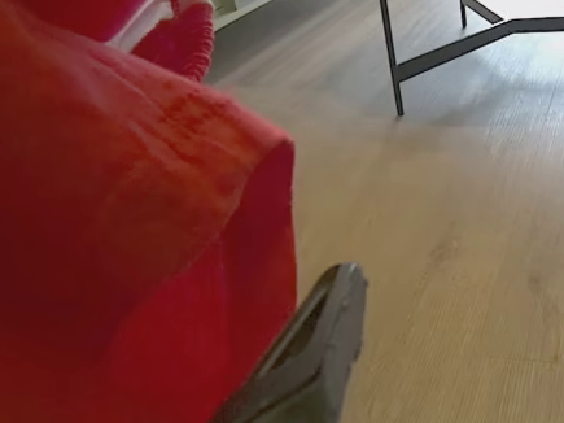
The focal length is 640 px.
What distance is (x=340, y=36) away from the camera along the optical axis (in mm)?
2083

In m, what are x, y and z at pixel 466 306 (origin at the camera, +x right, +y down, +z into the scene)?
(0.252, 0.136, 0.879)

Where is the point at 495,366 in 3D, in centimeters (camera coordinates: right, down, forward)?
(25.9, 19.6, 77.2)

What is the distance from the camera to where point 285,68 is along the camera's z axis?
191.2 cm

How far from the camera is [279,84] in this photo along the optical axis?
1807 millimetres

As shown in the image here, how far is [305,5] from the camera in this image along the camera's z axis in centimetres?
248.8

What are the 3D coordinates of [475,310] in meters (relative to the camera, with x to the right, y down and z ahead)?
(0.261, 0.140, 0.864)

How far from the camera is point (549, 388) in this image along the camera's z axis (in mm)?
718

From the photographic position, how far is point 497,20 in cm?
160.7

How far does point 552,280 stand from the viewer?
0.865 metres

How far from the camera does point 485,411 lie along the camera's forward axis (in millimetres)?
721

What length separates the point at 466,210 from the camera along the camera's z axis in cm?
107.7
